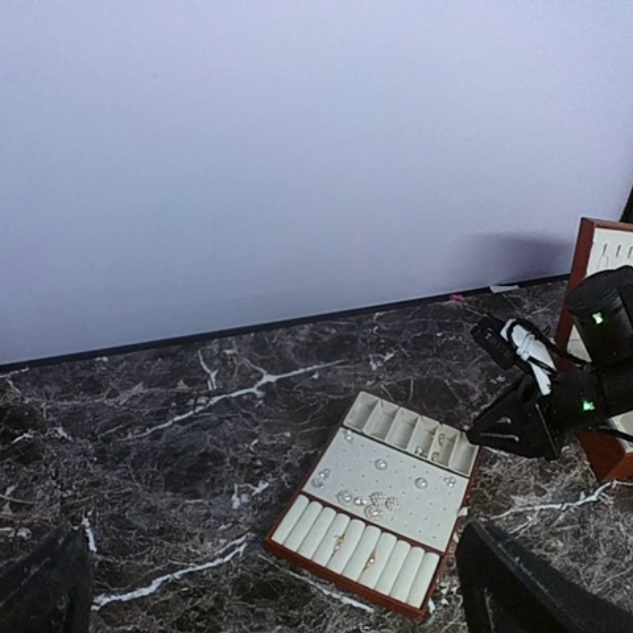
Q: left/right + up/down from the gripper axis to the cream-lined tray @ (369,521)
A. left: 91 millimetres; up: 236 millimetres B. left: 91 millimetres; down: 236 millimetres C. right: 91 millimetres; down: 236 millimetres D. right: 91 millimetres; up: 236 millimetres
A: C.
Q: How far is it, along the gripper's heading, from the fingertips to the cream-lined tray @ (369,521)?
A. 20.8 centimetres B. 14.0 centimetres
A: A.
